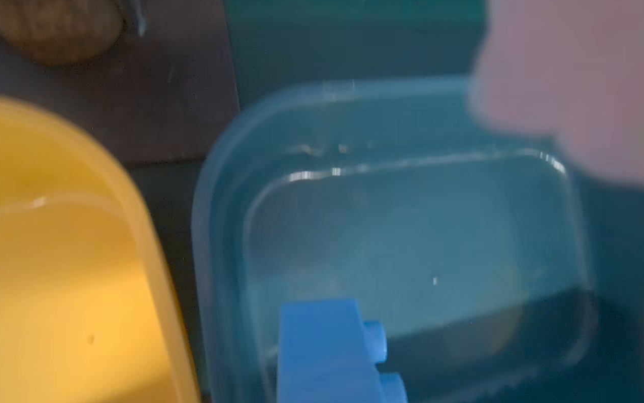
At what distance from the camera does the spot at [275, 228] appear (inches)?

7.1 inches.

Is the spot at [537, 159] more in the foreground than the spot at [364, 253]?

No.

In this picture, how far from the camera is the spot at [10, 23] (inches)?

5.5 inches.

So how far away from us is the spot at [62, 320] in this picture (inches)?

6.1 inches.

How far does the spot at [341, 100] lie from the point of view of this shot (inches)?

5.5 inches.

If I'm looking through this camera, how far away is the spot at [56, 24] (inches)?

5.8 inches.

